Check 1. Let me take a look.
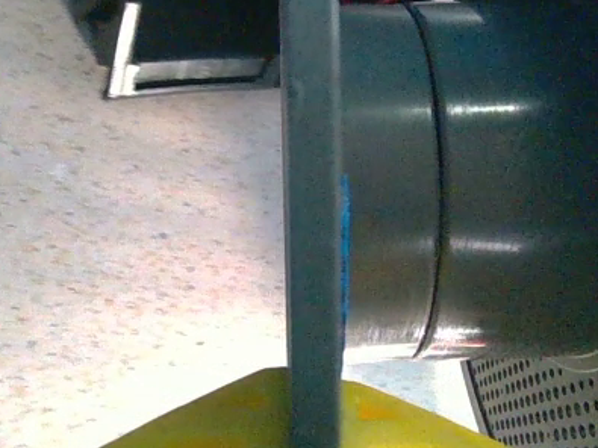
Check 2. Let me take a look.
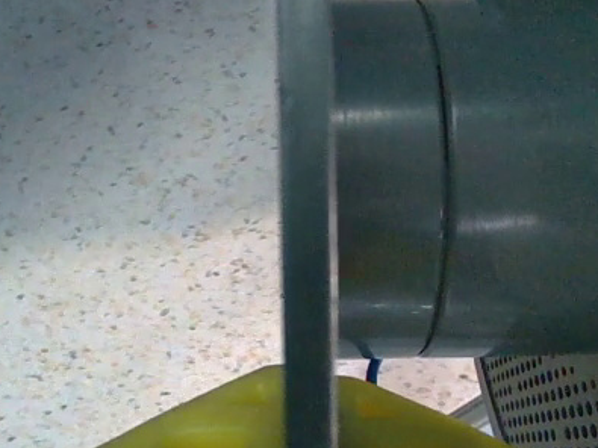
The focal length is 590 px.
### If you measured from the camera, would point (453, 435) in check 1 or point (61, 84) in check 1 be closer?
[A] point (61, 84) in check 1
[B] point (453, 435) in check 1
B

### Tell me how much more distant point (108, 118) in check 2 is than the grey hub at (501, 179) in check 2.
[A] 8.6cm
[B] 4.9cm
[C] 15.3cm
C

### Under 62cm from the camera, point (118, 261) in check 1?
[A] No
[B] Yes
B

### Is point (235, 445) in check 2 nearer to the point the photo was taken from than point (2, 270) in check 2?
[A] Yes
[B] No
A

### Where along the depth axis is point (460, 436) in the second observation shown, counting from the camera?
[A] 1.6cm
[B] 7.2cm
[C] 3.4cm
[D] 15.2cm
B

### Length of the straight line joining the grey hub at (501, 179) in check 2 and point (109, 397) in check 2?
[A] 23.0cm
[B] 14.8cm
A

